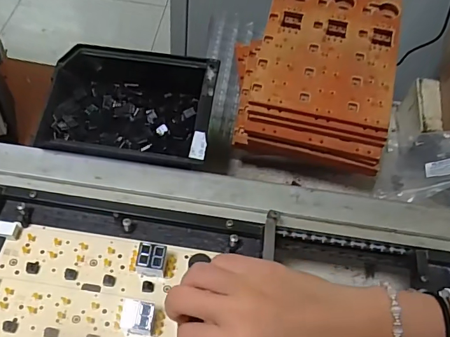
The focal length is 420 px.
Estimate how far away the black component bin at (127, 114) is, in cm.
46.6
